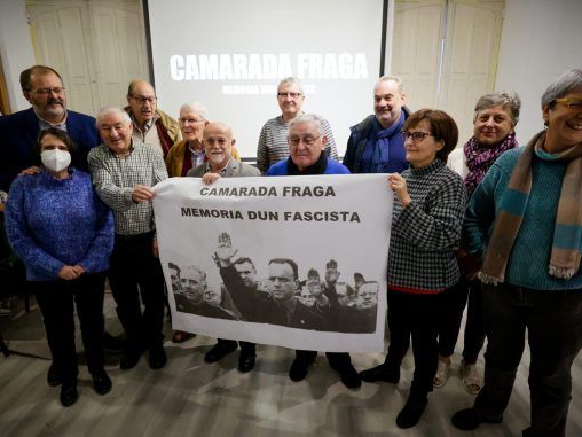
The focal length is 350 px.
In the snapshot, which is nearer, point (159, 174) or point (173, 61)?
point (159, 174)

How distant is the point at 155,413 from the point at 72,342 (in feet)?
2.20

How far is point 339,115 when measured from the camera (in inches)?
175

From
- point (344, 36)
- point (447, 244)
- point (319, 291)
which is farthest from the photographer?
point (344, 36)

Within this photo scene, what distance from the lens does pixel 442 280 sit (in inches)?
63.2

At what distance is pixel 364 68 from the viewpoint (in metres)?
4.27

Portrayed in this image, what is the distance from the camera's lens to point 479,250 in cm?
157

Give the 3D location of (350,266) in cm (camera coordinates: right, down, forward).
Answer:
(28, 23, 167)

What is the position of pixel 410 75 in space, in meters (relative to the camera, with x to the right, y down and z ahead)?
(1.67, -2.00, 4.87)

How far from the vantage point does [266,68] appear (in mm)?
4286

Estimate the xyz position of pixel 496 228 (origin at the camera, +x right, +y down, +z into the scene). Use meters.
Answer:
(0.84, 0.04, 1.43)

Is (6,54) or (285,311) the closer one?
(285,311)

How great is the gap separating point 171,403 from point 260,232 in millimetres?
1257

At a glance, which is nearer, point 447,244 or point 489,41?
point 447,244

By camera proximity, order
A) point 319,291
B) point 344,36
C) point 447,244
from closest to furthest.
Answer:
point 447,244, point 319,291, point 344,36

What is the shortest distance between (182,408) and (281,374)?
2.12ft

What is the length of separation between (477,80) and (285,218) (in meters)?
4.60

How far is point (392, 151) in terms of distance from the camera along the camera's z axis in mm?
2379

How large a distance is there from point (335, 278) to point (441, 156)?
0.75m

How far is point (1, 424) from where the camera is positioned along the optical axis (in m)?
1.96

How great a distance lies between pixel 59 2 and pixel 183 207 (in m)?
4.59

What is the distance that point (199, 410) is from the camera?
2041 millimetres

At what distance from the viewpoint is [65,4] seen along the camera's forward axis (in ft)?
14.8
